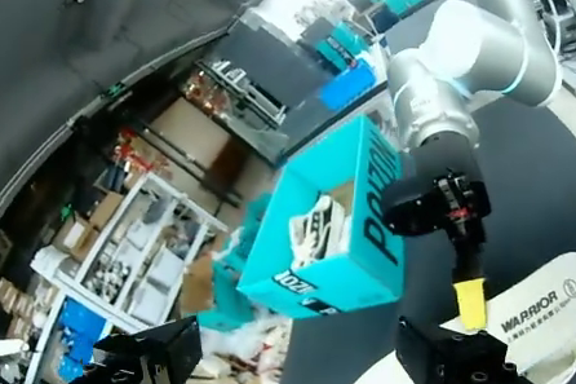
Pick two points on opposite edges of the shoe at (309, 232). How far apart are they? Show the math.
Real size ≈ 11.4 cm
Edge pixels: (291, 233), (340, 231)
Apparent size = √((340 − 291)² + (233 − 231)²) = 49 px
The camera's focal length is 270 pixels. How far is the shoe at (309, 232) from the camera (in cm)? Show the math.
Depth = focal length × real size / apparent size = 270 × 11.4 / 49 = 62.8 cm
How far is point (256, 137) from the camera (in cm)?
392.8
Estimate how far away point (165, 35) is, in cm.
284.5
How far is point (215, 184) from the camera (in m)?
2.826
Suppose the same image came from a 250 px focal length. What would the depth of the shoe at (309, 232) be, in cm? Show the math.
Depth = focal length × real size / apparent size = 250 × 11.4 / 49 = 58.2 cm
